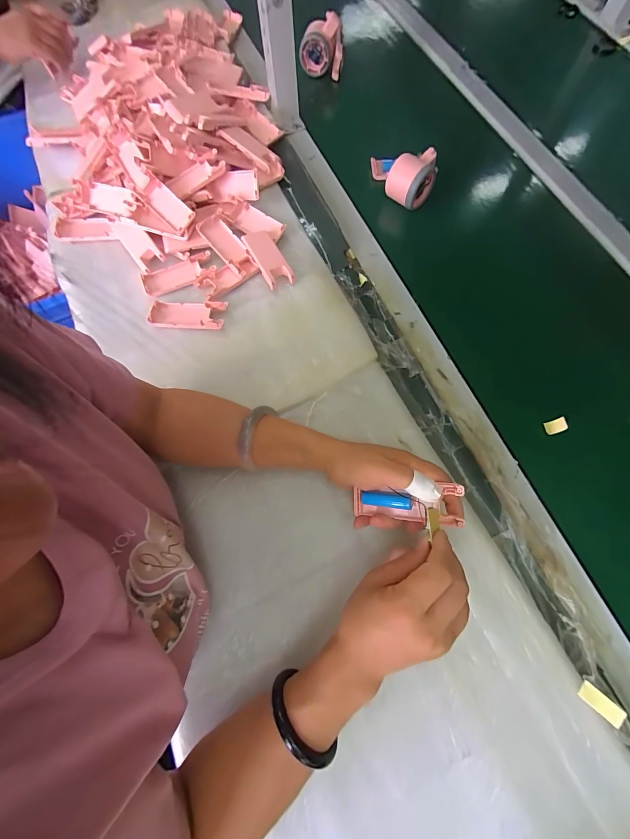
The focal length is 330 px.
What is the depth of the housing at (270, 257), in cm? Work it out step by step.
Opposite edges: (259, 232), (291, 284)
Physical size: about 8.7 cm
Apparent size = sqrt((291 - 259)^2 + (284 - 232)^2) = 61 px
Distance = focal length * physical size / apparent size = 330 * 8.7 / 61 = 47.1 cm
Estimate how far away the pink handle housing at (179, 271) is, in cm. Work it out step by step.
Opposite edges: (141, 281), (209, 256)
Physical size: about 10.5 cm
Apparent size = sqrt((209 - 141)^2 + (281 - 256)^2) = 72 px
Distance = focal length * physical size / apparent size = 330 * 10.5 / 72 = 48.1 cm
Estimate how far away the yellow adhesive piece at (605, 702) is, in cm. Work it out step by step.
Opposite edges: (580, 685), (624, 722)
Physical size: about 5.2 cm
Apparent size = sqrt((624 - 580)^2 + (722 - 685)^2) = 57 px
Distance = focal length * physical size / apparent size = 330 * 5.2 / 57 = 30.1 cm
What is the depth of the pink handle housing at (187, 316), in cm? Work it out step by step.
Opposite edges: (147, 317), (223, 319)
Physical size: about 10.4 cm
Apparent size = sqrt((223 - 147)^2 + (319 - 317)^2) = 76 px
Distance = focal length * physical size / apparent size = 330 * 10.4 / 76 = 45.2 cm
